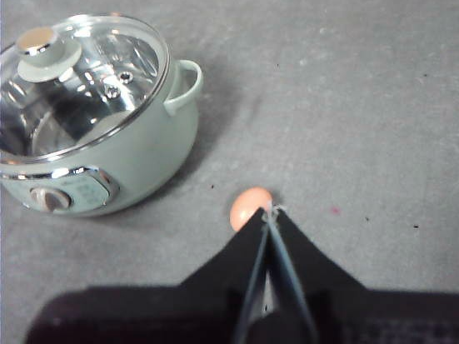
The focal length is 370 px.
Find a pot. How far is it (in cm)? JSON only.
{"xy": [98, 111], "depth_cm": 52.3}
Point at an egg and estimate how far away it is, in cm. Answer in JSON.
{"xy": [254, 198], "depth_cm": 42.5}
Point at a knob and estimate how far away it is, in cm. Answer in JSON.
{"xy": [51, 200], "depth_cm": 39.1}
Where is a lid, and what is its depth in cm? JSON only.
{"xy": [78, 77], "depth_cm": 48.9}
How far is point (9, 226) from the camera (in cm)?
48.2
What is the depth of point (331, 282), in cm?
8.2
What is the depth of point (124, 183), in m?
0.419
